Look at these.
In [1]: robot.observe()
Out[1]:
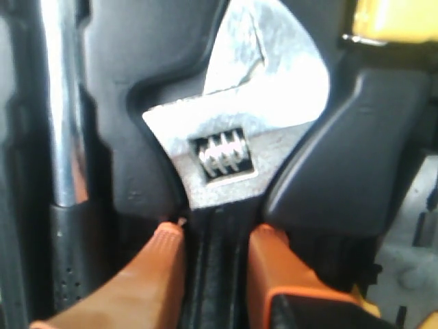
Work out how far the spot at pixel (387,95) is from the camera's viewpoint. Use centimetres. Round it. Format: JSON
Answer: {"value_cm": 9}
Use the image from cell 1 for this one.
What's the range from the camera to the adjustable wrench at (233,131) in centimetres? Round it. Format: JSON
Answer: {"value_cm": 9}
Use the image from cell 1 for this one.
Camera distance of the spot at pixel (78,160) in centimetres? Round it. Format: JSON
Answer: {"value_cm": 10}
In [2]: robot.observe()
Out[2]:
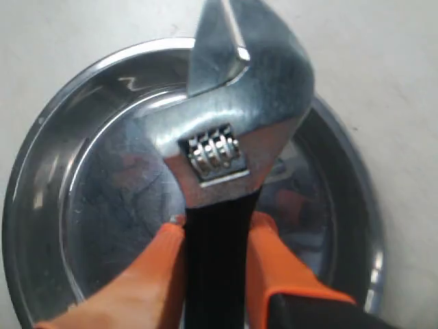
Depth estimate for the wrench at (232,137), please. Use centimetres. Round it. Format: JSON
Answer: {"value_cm": 9}
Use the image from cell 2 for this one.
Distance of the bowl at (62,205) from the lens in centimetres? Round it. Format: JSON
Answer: {"value_cm": 25}
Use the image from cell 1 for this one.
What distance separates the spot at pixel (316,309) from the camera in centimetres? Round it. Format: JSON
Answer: {"value_cm": 7}
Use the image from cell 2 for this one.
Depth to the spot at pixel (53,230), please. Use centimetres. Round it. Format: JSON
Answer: {"value_cm": 25}
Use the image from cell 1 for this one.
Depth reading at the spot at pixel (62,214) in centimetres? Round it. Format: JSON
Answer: {"value_cm": 10}
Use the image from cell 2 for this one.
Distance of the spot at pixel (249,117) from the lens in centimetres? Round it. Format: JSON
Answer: {"value_cm": 9}
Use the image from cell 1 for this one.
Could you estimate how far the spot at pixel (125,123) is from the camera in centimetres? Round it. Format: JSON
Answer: {"value_cm": 9}
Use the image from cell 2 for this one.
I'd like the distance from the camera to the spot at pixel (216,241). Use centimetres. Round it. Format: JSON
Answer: {"value_cm": 11}
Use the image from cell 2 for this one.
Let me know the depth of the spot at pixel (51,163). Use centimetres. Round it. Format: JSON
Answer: {"value_cm": 24}
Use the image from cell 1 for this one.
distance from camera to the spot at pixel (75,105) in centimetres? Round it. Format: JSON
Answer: {"value_cm": 10}
